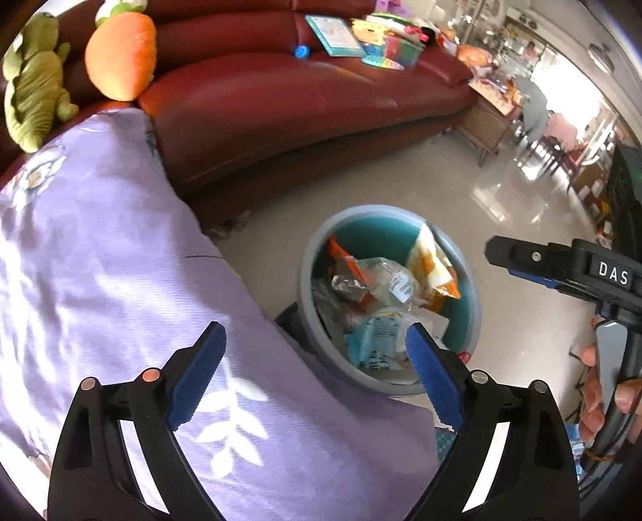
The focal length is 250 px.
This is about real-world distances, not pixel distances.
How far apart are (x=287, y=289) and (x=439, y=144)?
1417 millimetres

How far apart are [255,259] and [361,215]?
48.2 cm

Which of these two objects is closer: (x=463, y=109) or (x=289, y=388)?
(x=289, y=388)

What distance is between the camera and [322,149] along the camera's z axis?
0.64m

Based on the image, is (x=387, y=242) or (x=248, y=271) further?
(x=248, y=271)

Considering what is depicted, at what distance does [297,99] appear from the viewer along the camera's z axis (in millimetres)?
485

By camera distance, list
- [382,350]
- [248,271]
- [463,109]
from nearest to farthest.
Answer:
[382,350]
[248,271]
[463,109]

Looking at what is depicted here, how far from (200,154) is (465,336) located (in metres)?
0.51

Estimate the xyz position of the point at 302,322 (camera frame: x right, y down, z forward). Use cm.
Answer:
(-1.0, 5.6, 22.3)

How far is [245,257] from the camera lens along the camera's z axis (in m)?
0.72

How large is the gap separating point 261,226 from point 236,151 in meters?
0.36

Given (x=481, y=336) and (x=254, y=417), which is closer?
(x=254, y=417)

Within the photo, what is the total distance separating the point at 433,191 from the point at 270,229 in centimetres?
80.7

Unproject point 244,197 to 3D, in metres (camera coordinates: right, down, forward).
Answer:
(-0.176, -0.163, 0.603)

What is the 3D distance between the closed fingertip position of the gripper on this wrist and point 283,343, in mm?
52

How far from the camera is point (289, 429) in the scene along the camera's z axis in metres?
0.12

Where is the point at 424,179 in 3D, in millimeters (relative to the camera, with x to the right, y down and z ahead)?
(549, -405, 1097)

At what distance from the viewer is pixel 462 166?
130.2cm

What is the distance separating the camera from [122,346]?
0.395ft

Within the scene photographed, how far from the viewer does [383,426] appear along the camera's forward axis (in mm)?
172

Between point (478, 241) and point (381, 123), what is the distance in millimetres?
713

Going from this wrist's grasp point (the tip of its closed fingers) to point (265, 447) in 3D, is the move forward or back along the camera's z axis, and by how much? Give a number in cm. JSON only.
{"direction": "back", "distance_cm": 1.9}

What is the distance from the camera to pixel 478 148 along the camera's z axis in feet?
4.76

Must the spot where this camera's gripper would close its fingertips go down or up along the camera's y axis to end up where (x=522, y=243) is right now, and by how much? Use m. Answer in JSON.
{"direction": "up", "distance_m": 0.045}

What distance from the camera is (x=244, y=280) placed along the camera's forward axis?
683 millimetres

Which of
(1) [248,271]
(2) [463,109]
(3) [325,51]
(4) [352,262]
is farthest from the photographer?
(2) [463,109]

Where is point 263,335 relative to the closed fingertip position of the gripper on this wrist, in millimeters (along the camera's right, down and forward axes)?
(-34, 16, 30)
